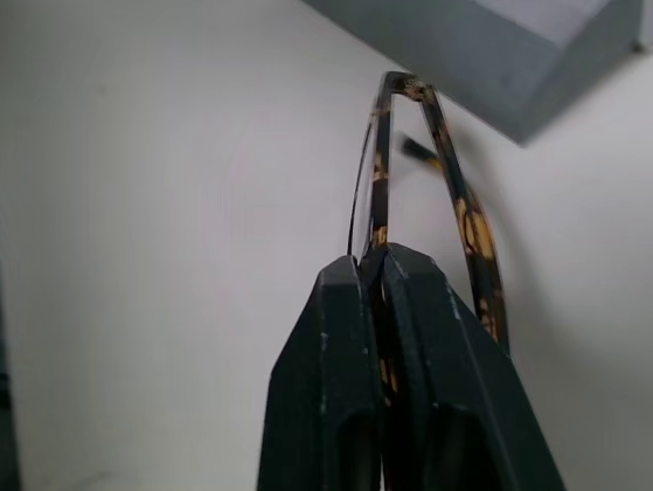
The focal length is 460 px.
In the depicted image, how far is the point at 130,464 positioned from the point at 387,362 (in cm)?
9.7

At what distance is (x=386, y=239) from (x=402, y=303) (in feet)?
0.093

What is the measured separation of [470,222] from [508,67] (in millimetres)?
71

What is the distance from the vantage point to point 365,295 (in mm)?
74

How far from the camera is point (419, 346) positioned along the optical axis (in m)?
0.064

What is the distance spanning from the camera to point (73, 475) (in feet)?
0.433

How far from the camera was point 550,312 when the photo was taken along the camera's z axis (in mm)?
127

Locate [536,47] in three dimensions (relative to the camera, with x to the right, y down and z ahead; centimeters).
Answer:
(6.6, -6.2, 14.2)

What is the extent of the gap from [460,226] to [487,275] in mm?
15

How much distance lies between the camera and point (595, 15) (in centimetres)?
13.7

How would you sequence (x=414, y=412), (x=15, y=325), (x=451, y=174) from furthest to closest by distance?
(x=15, y=325), (x=451, y=174), (x=414, y=412)

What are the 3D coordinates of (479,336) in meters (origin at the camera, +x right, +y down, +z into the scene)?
(0.022, 0.013, 0.067)

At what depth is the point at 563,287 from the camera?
13.0 centimetres

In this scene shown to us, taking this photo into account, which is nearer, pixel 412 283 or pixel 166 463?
pixel 412 283

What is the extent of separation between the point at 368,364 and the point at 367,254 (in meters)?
0.036

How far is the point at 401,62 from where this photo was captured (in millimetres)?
186

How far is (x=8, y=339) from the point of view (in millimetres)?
159

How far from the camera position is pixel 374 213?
4.08 inches

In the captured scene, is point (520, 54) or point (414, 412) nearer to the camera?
point (414, 412)

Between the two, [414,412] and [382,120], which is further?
[382,120]

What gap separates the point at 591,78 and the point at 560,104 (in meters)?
0.016

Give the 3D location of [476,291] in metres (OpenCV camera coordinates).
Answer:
(0.033, 0.010, 0.103)

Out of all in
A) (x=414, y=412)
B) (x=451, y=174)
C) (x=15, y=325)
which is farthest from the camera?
(x=15, y=325)
